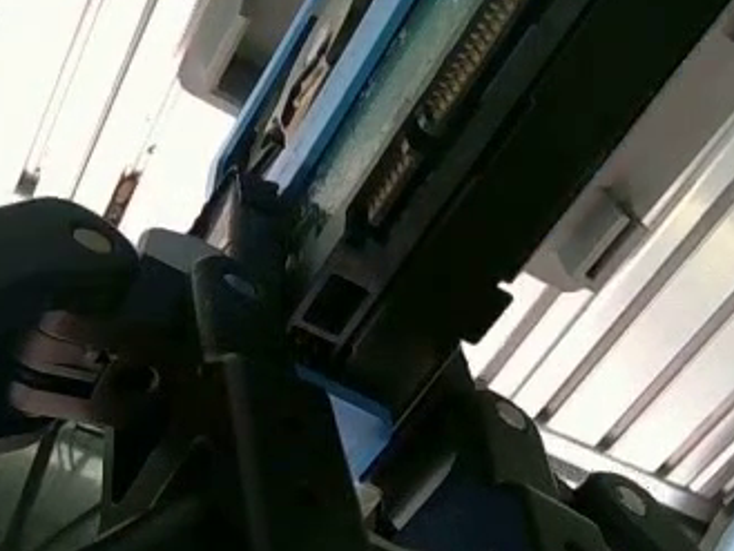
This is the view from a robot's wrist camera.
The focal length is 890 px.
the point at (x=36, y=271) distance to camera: 96 mm
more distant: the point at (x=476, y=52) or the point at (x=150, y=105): the point at (x=150, y=105)
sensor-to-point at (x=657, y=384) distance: 467 mm
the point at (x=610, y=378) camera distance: 458 mm
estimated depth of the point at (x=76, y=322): 104 mm
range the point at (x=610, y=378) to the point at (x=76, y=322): 390 mm
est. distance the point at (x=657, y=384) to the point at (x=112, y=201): 286 mm
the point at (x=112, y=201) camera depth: 393 mm
